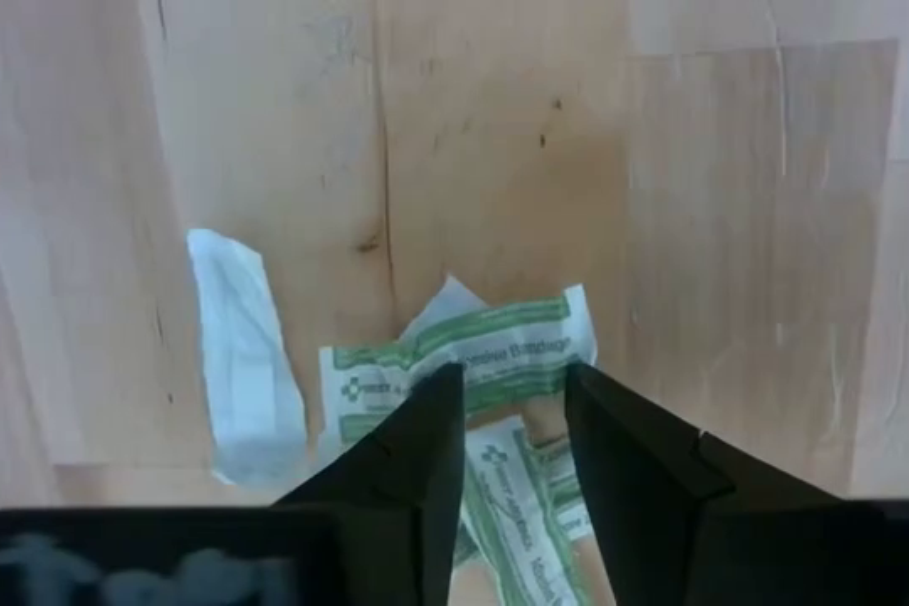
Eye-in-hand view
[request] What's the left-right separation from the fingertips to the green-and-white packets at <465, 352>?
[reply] 0.013 m to the left
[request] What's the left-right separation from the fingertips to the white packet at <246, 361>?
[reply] 0.059 m to the left
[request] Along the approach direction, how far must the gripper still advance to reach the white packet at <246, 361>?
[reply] 0.006 m
